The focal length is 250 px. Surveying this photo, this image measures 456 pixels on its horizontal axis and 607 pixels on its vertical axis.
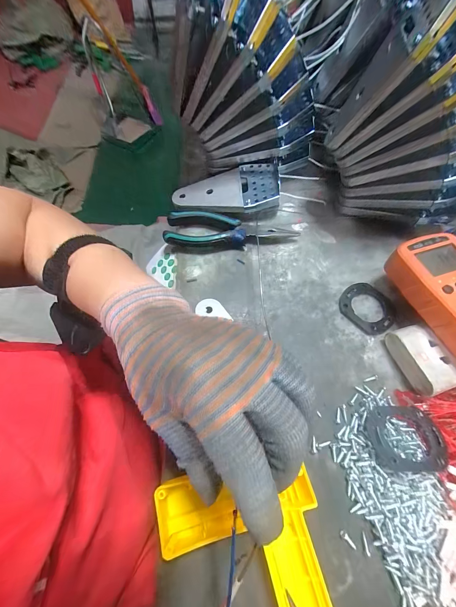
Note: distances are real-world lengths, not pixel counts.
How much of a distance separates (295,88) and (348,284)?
0.713 ft

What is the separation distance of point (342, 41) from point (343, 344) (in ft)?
1.029

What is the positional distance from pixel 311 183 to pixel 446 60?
0.176 metres

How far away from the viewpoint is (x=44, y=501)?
169 mm

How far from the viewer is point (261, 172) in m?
0.331

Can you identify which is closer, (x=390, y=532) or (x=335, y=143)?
(x=390, y=532)

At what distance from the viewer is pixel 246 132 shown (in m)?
0.299

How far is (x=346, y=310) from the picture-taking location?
0.275 m

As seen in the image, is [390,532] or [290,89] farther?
[290,89]

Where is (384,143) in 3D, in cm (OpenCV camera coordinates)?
(15.4, -15.9, 24.9)

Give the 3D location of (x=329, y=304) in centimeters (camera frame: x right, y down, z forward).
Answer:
(11.4, 0.1, 28.4)

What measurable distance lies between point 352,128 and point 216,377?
0.895 ft

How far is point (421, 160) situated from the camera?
25.0 centimetres

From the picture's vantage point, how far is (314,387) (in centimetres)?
24.7

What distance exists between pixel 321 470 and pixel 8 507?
222mm

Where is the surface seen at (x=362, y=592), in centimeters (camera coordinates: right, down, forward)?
(10.1, 21.6, 18.8)

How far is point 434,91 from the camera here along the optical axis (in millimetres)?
200

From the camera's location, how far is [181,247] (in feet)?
1.009

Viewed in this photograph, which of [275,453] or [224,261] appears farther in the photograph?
[224,261]

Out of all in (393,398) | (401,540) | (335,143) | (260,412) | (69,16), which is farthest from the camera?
(69,16)

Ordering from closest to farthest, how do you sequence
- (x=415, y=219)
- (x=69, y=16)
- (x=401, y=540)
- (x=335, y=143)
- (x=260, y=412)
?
(x=260, y=412) → (x=401, y=540) → (x=335, y=143) → (x=415, y=219) → (x=69, y=16)

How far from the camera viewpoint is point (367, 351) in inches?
10.29

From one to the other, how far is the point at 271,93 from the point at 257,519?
351 millimetres
